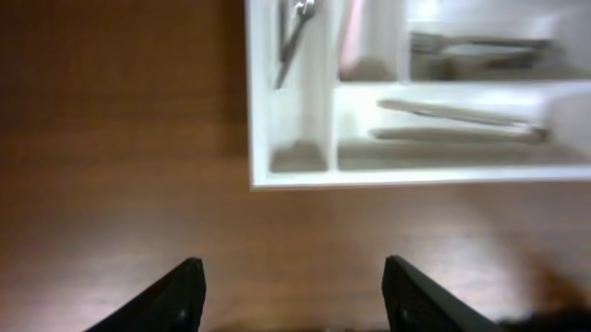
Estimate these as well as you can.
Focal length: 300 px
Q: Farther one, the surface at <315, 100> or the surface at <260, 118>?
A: surface at <315, 100>
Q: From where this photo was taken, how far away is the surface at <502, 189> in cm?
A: 41.0
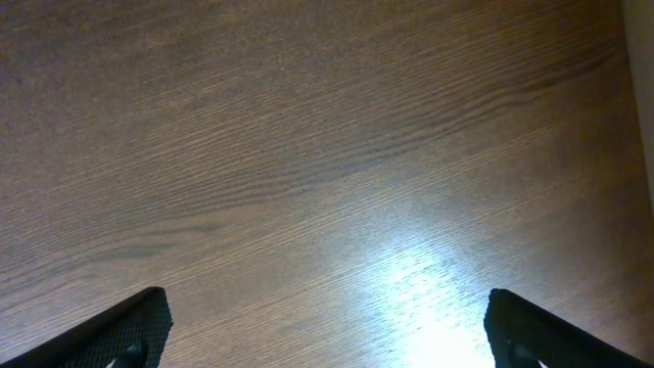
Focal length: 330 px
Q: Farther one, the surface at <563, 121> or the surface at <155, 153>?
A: surface at <563, 121>
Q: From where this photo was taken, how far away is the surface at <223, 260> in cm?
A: 25.5
